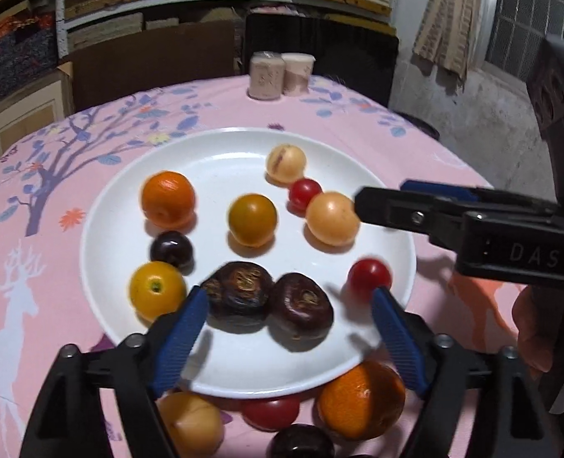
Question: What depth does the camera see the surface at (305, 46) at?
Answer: 106.0 cm

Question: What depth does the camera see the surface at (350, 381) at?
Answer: 10.4 cm

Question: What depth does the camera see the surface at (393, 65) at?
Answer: 131.3 cm

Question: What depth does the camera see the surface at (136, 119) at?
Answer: 36.2 cm

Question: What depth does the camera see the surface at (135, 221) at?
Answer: 19.2 cm

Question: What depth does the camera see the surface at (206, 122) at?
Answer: 35.8 cm

